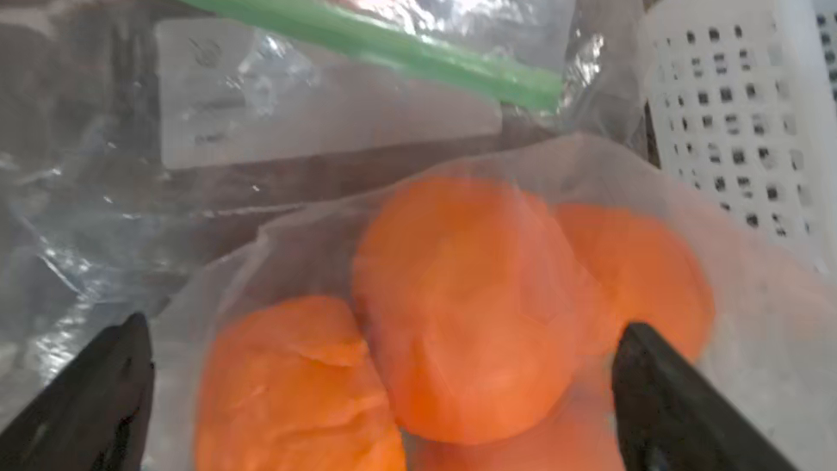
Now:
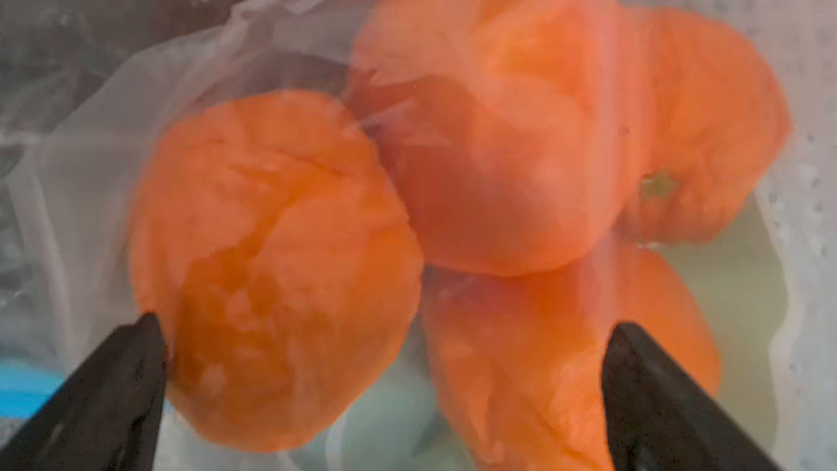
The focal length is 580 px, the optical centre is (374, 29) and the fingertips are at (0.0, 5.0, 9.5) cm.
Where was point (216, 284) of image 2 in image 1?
[251, 464]
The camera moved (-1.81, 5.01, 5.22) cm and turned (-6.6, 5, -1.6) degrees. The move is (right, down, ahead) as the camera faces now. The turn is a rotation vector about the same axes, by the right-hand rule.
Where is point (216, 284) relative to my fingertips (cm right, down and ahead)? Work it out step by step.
Same point in image 1: (251, 464)
Lens distortion: small, but non-square pixels can throw off triangulation
Depth by eye ~ 10.0 cm
Right of the camera ~ -2.7 cm
Down from the camera ~ 4.1 cm
From the fingertips = (right, down, depth) - fingertips = (-2.7, 4.1, 10.0) - (0.0, 5.0, 9.5) = (-2.7, -0.9, 0.5) cm
Between the fingers? maybe
